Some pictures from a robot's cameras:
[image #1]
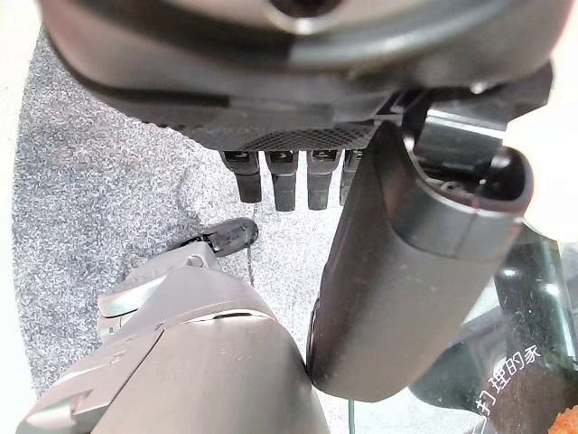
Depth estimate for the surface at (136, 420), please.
I'd estimate 12.0 centimetres.
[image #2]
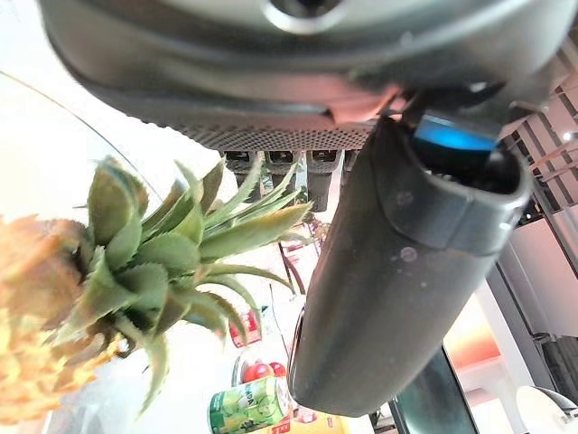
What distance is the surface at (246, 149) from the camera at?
It's roughly 9.6 centimetres from the lens.
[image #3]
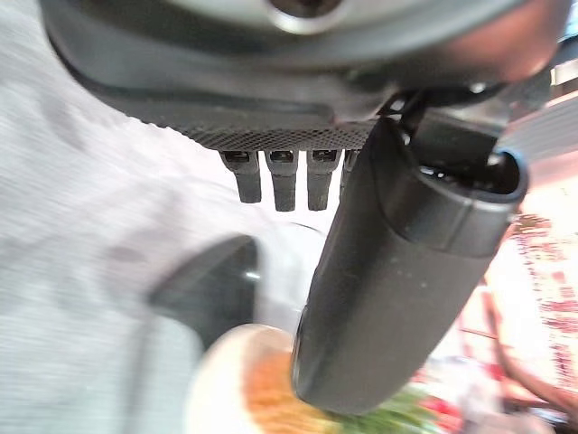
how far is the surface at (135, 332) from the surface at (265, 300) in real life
About 18.1 centimetres apart.
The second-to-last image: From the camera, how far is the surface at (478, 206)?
The surface at (478, 206) sits about 4.8 centimetres away.
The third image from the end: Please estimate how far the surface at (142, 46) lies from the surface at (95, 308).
Estimated: 63.6 centimetres.
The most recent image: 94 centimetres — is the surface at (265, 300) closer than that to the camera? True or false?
True.
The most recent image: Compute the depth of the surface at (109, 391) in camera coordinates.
About 24.8 centimetres.
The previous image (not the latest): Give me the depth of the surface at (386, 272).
Close to 5.9 centimetres.
